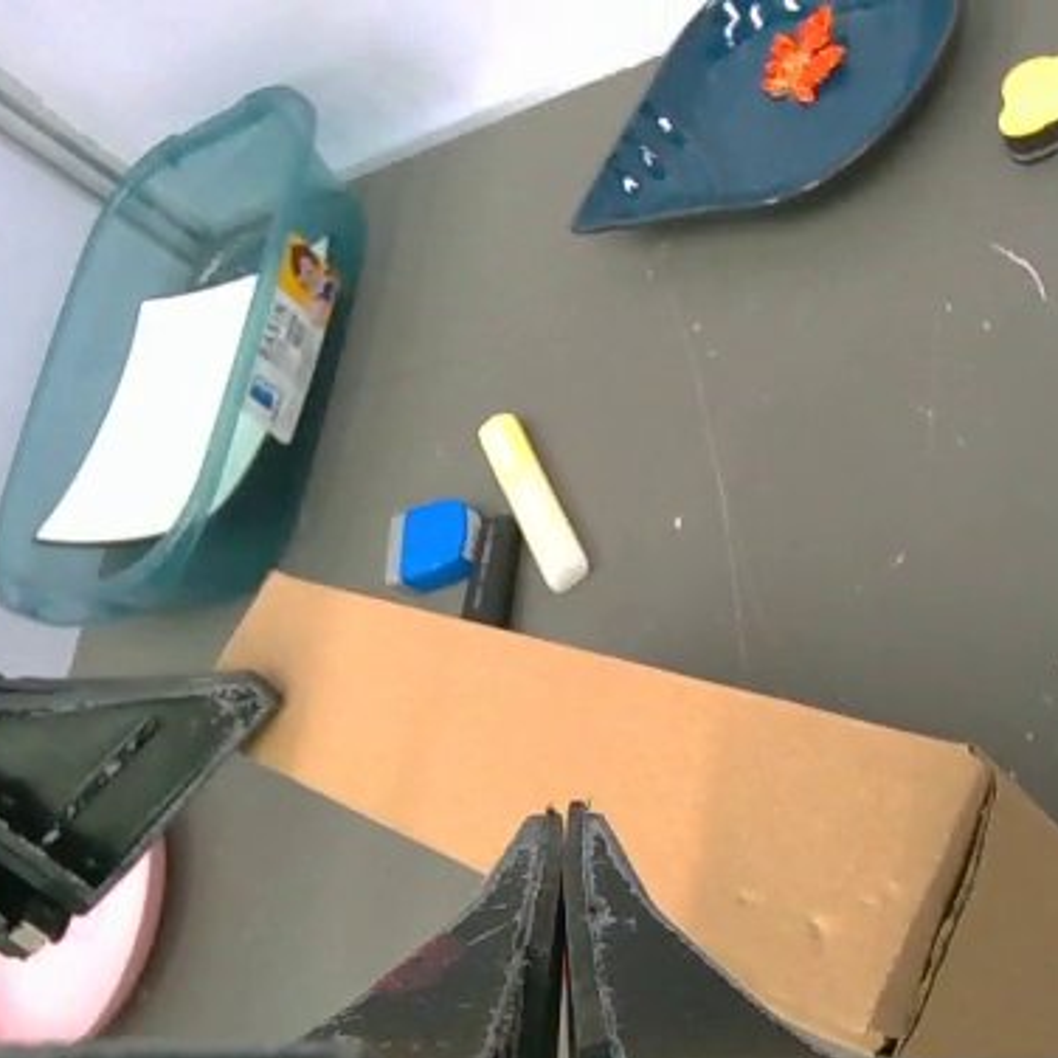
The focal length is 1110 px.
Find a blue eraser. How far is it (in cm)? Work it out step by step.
Position in the image: (429, 536)
Opposite edges: (428, 590), (437, 500)
Span in pixels = √((437 - 428)² + (590 - 500)²) = 90 px
True span ≈ 4.9 cm
Distance from the camera = focal length · true span / span in pixels = 1110 · 4.9 / 90 = 60.4 cm
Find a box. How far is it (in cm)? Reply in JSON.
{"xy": [870, 879], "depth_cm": 21.8}
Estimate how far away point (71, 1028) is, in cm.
64.7
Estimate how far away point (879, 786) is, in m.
0.224
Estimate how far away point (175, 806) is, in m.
0.338
